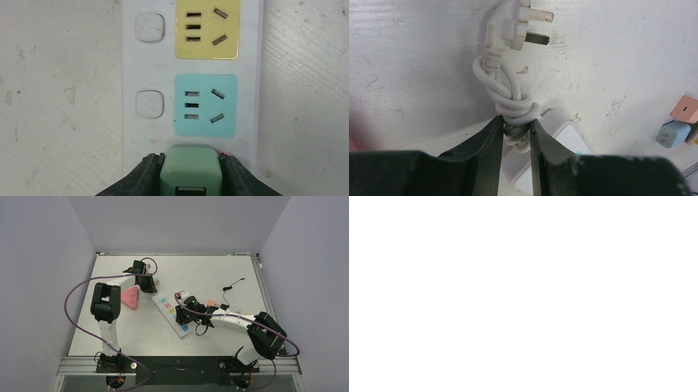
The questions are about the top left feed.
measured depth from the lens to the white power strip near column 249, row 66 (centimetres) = 15.6
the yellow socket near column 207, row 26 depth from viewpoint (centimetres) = 15.7
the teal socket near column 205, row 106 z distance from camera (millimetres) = 161
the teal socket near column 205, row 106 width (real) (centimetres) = 3.4
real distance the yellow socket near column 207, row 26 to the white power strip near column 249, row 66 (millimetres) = 32
